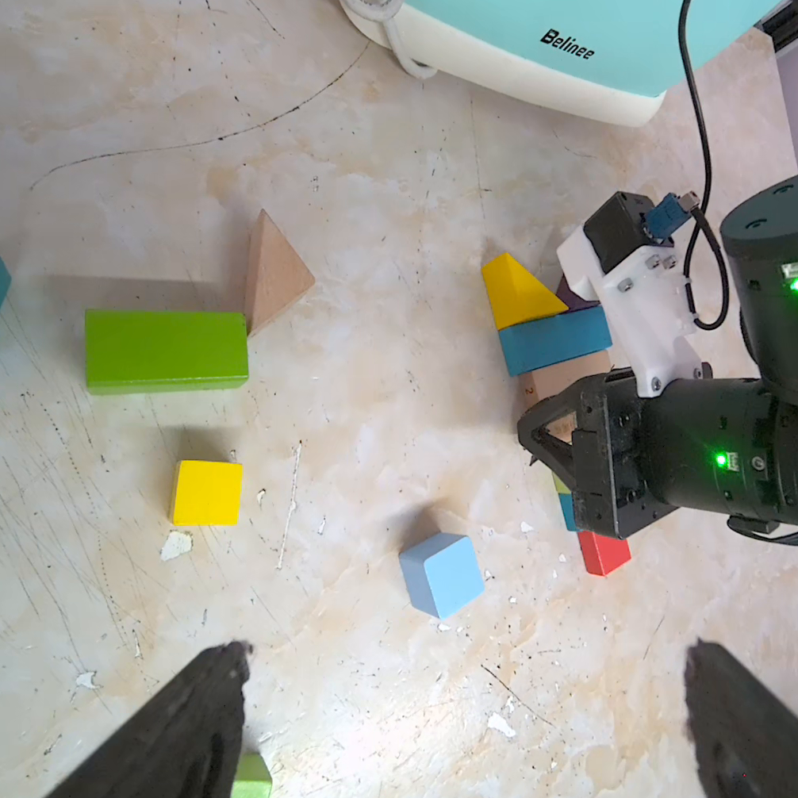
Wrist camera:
direction to move the green bar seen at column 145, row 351 to reach the light blue cube seen at column 442, row 572, left or right: right
Carrying the light blue cube seen at column 442, row 572 to the yellow cube seen at column 209, row 483 means a horizontal move to the left in the frame.
Considering only the image's vertical axis, the way the light blue cube seen at column 442, row 572 lies from the green bar is down.
Along the image's vertical axis, the green bar is displaced from the yellow cube seen at column 209, row 483 in this direction: up.
